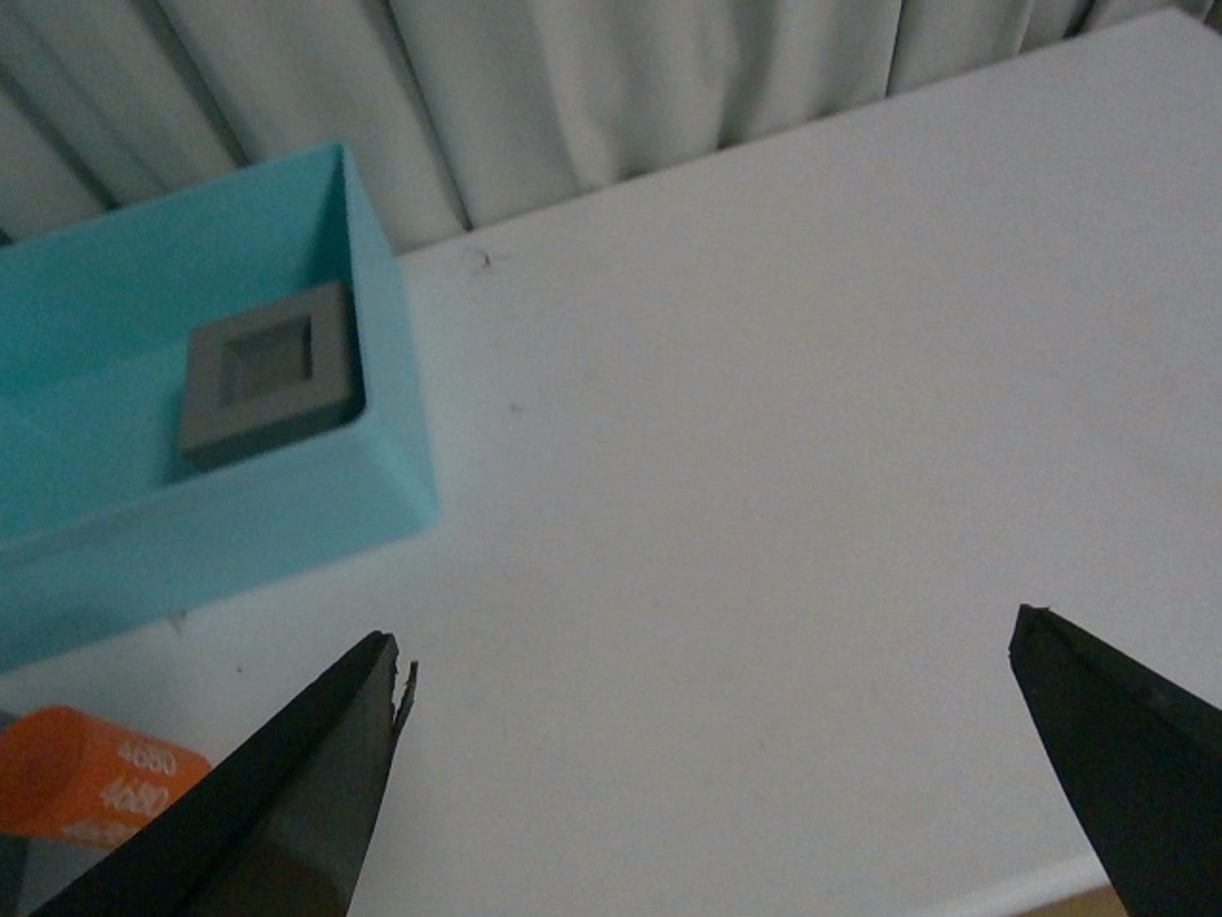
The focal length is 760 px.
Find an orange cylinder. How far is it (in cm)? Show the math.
Location: (96, 774)
Edge pixels: (90, 846), (110, 722)
Size in pixels = √((110 - 90)² + (846 - 722)²) = 126 px
Physical size ≈ 5.1 cm
Depth = focal length × physical size / size in pixels = 760 × 5.1 / 126 = 30.8 cm
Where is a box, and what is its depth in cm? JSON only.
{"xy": [209, 516], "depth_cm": 34.7}
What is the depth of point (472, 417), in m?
0.46
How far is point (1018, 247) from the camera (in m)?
0.46
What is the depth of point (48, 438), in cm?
50.6
